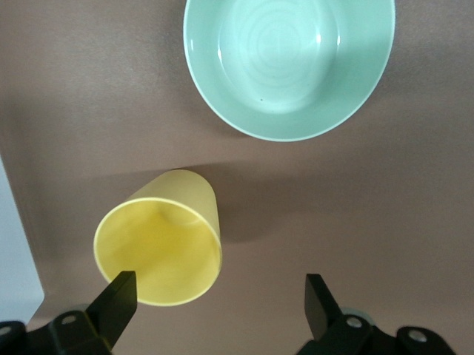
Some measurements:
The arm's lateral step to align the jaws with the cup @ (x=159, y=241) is 5 centimetres left.
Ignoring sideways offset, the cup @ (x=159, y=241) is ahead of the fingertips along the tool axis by 7 centimetres.
